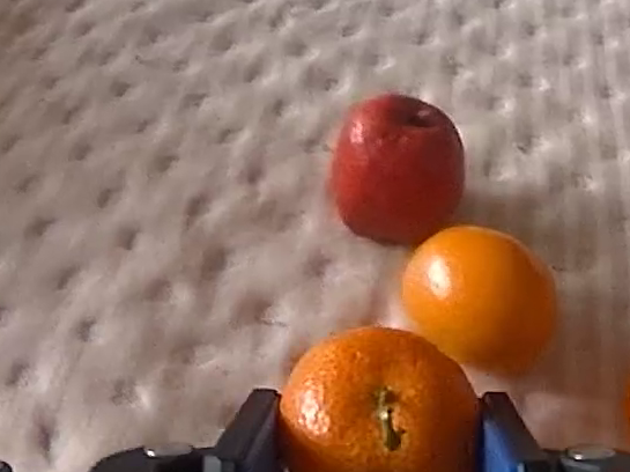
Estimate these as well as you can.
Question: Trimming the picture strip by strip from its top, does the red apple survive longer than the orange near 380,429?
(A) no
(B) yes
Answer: A

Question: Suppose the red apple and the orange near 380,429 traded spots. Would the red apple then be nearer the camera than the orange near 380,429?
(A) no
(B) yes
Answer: B

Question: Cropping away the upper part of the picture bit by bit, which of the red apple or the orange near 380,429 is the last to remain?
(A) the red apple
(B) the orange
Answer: B

